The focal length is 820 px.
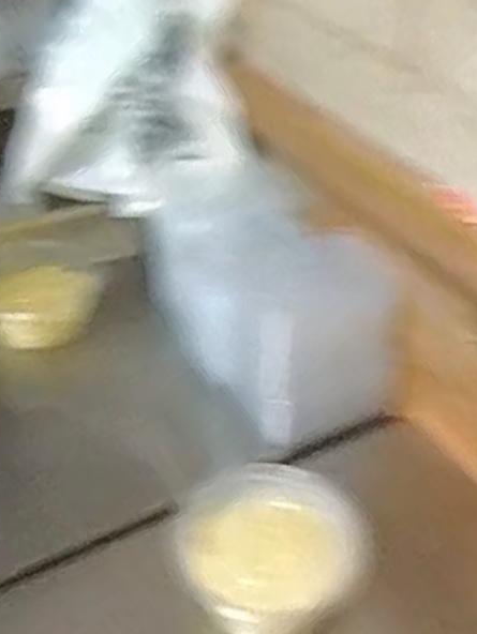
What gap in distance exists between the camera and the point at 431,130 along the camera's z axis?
2.604ft

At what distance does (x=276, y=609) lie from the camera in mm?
700

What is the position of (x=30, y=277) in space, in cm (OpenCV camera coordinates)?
(-28.1, -5.4, 113.3)

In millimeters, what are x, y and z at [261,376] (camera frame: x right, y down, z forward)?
(26, 65, 901)

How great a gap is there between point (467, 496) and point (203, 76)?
0.60 metres

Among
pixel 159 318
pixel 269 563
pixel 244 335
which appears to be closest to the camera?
pixel 269 563

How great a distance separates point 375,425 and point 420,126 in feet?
1.16

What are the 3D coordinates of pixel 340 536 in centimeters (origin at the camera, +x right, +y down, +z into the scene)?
(9.2, 19.5, 73.4)

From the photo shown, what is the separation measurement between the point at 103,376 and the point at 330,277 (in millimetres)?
422

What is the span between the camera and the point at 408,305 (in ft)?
2.88

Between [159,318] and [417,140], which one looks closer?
[417,140]

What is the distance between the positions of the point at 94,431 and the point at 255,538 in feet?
1.69

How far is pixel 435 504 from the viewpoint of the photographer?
92.9 cm

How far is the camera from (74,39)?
3.404ft

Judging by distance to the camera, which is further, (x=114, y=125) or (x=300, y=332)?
(x=114, y=125)

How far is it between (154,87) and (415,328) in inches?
17.69

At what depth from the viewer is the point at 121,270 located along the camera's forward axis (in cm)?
125.4

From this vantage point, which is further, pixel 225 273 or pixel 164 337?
pixel 164 337

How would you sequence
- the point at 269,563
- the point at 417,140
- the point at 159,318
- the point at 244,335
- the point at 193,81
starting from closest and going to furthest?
the point at 269,563
the point at 417,140
the point at 244,335
the point at 193,81
the point at 159,318

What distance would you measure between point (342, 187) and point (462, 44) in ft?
0.77

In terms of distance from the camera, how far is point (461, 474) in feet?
3.01

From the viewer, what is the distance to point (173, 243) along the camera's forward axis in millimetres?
1084

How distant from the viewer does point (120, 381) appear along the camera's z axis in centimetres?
118.7
